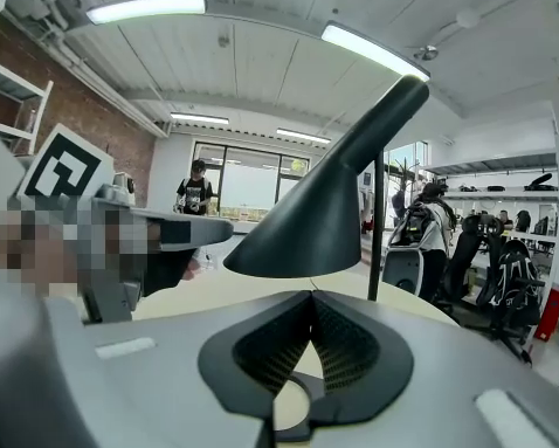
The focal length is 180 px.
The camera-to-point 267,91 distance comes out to two hundred nine centimetres.
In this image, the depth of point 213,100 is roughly two hundred thirty-two centimetres.
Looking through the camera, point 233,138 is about three hundred fifty-five centimetres away.
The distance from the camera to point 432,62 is eighty-six centimetres.
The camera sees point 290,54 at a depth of one hundred thirty-four centimetres.
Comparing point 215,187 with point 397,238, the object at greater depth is point 215,187.
